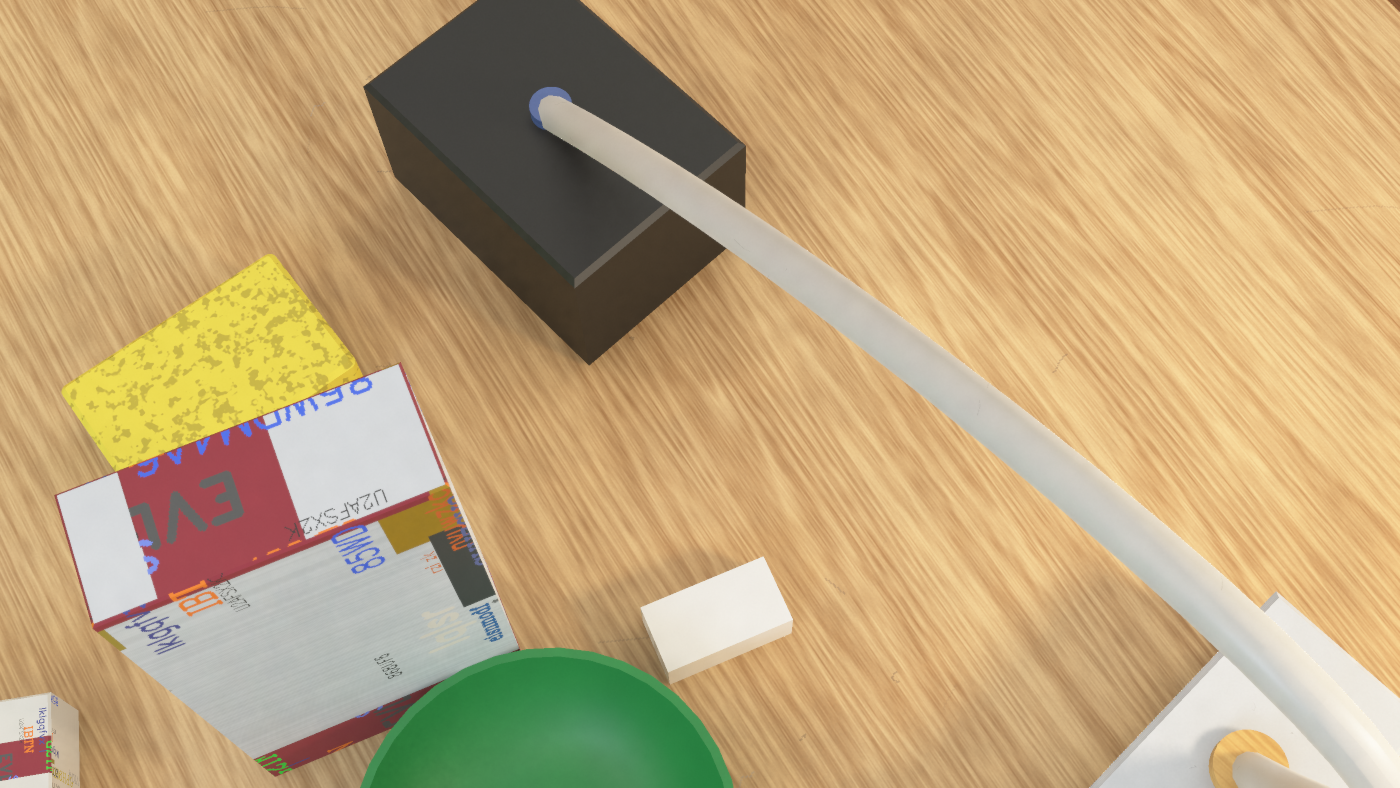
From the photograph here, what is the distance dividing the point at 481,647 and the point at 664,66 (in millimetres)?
264

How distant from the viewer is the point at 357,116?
684 millimetres

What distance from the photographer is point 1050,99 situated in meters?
0.680

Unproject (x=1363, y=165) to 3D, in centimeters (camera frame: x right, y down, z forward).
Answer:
(25.9, -8.9, 66.5)

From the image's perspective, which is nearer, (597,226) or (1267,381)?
(597,226)

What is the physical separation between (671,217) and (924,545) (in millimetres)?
146

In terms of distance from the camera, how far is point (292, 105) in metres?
0.686

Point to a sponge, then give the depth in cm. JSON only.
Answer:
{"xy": [211, 367], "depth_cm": 60.5}

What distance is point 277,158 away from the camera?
0.676 meters

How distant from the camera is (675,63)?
0.691 metres

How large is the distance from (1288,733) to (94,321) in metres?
0.449

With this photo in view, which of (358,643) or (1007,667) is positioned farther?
(1007,667)

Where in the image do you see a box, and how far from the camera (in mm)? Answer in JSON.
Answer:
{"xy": [292, 571], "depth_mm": 432}

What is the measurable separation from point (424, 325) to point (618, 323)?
0.251ft

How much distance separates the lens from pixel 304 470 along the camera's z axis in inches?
16.83

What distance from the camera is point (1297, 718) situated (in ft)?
1.183

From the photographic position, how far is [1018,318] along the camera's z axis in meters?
0.641

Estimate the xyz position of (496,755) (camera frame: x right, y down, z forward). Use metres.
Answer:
(-0.068, 0.121, 0.571)

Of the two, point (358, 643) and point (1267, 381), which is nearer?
point (358, 643)
